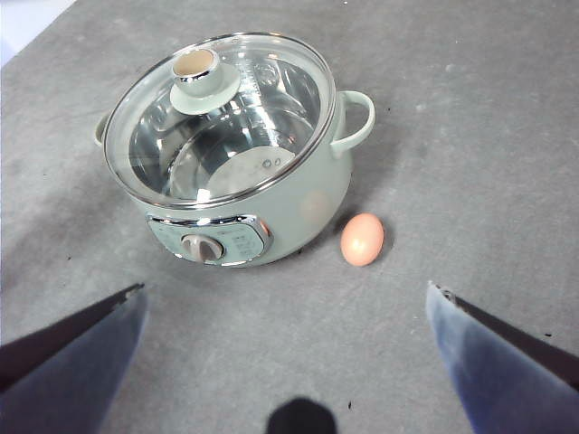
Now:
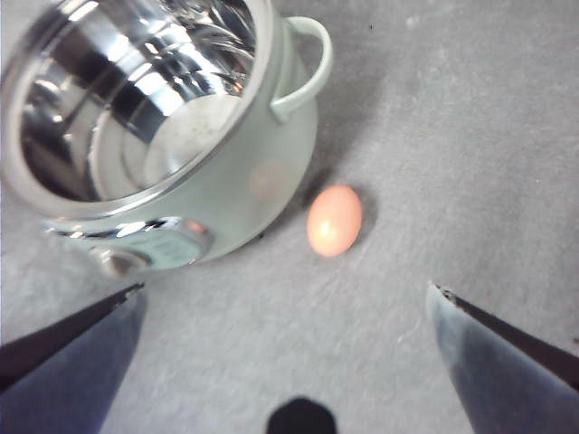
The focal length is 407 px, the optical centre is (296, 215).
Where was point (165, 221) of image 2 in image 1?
[245, 217]
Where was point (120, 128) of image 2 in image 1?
[195, 162]
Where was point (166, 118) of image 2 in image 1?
[228, 159]
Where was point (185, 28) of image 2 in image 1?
[260, 94]
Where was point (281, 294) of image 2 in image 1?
[316, 296]
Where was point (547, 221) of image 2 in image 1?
[523, 250]
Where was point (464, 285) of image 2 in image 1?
[462, 293]
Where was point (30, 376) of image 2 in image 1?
on the gripper
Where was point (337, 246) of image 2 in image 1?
[365, 258]
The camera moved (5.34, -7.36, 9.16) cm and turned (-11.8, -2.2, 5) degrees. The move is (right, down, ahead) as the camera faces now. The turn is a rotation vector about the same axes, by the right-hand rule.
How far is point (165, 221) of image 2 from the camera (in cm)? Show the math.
Same point in image 1: (245, 217)
Lens distortion: small
Without the rotation = (245, 217) rotated by (11.8, 2.2, -5) degrees = (257, 136)
Disparity in x = 257 - 165 = 92 px
Pixels from centre = 257 - 296 = -39 px
Depth = (focal length * move right - pixels from centre * move ahead) / disparity = (407 * 5.34 - (-39) * 9.16) / 92 = (2173.38 - (-357.24)) / 92 = 2530.62 / 92 = 27.5 cm
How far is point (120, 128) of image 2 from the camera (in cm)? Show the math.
Same point in image 1: (195, 162)
Lens distortion: small
Without the rotation = (195, 162) rotated by (11.8, 2.2, -5) degrees = (199, 83)
Disparity in x = 199 - 120 = 79 px
Pixels from centre = 199 - 296 = -97 px
Depth = (focal length * move right - pixels from centre * move ahead) / disparity = (407 * 5.34 - (-97) * 9.16) / 79 = (2173.38 - (-888.52)) / 79 = 3061.9 / 79 = 38.8 cm
